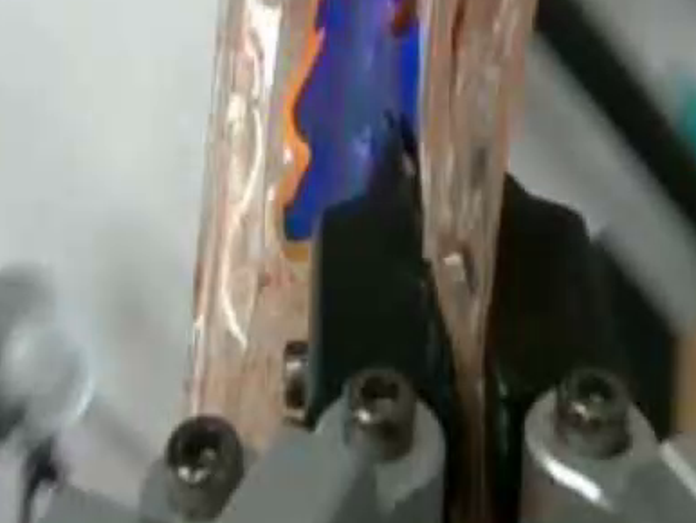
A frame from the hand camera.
Please tell me the depth of point column 164, row 128 as seen from the camera.
[1] 169 centimeters
[2] 79 centimeters
[3] 37 centimeters
[4] 361 centimeters
2
Is point column 91, row 258 less than 200 centimeters away from where the picture was taken?
[1] Yes
[2] No
1
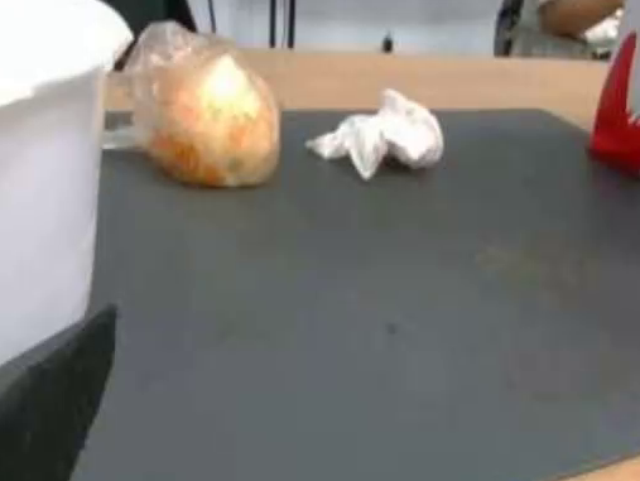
Please tell me the depth of point column 514, row 391 as seen from the camera.
[1] 12 centimeters
[2] 54 centimeters
[3] 114 centimeters
[4] 26 centimeters
4
Is point column 322, row 303 less than 60 centimeters away from where the picture was taken?
[1] Yes
[2] No
1
